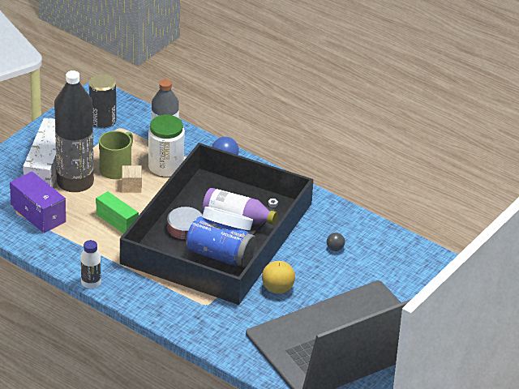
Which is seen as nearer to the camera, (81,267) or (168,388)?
(81,267)

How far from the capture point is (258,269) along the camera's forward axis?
4500 millimetres

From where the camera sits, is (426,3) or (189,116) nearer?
(189,116)

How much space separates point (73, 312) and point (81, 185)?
2.795ft

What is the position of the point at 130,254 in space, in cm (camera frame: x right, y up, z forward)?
(-28.9, -13.6, 450.6)

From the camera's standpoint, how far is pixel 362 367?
425.0 cm

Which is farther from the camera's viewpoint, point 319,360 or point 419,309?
point 319,360

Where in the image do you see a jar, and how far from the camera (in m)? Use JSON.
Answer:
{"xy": [220, 241], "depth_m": 4.501}

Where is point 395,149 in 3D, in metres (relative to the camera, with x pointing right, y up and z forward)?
(0.415, 0.138, 6.123)

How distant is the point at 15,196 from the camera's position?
464.6 centimetres

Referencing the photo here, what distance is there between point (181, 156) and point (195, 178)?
2.58 inches

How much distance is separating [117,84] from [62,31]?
349 mm

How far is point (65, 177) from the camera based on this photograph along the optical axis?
15.456ft

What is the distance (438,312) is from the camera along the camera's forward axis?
3.930 m

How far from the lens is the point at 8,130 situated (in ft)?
20.090

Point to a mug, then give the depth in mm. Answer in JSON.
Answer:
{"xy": [114, 153], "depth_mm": 4727}

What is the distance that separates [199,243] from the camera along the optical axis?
4.519 metres

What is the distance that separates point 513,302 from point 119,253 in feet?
2.944

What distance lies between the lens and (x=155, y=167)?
4.777 meters
